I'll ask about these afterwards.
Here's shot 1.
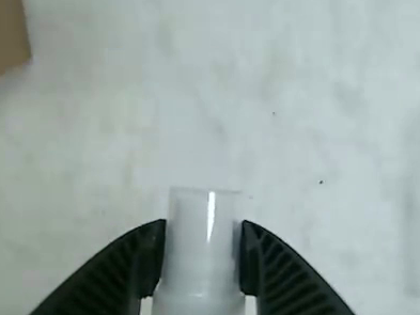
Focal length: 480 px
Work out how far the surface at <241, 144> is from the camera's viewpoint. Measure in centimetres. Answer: 20.4 cm
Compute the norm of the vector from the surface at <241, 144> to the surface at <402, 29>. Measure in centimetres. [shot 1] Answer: 7.5 cm
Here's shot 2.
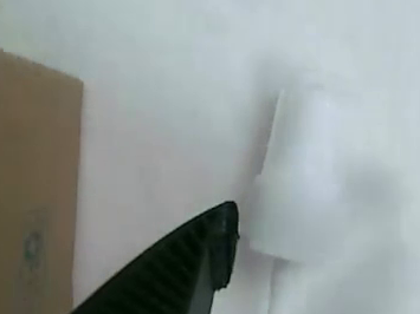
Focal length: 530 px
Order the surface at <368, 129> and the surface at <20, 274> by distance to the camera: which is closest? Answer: The surface at <20, 274>
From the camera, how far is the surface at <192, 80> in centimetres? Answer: 16.3 cm
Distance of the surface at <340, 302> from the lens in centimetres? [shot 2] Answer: 15.6 cm
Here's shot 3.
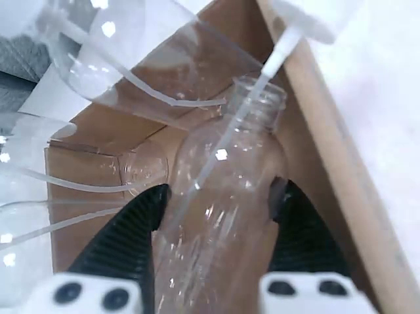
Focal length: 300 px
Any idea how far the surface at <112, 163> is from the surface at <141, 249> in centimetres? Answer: 13.2 cm
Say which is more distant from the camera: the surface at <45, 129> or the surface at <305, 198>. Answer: The surface at <45, 129>
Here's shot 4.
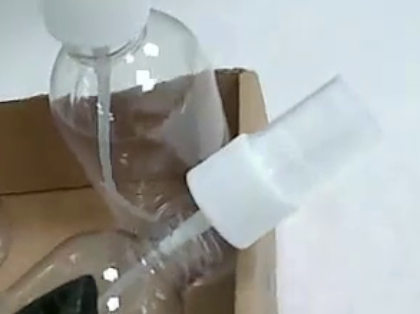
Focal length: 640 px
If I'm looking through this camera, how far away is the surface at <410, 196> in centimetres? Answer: 22.6 cm
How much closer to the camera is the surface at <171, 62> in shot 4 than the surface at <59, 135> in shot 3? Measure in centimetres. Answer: 3.1 cm
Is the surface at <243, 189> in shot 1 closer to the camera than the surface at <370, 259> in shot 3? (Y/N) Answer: N
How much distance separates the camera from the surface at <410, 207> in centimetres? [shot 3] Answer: 11.5 cm
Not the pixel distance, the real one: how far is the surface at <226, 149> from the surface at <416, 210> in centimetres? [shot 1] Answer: 8.8 cm
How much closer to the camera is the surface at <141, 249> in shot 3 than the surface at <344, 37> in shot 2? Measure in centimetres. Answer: 6.0 cm
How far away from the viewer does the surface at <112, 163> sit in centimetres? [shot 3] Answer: 21.5 cm
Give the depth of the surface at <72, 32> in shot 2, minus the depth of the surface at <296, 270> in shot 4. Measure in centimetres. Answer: -5.2 cm
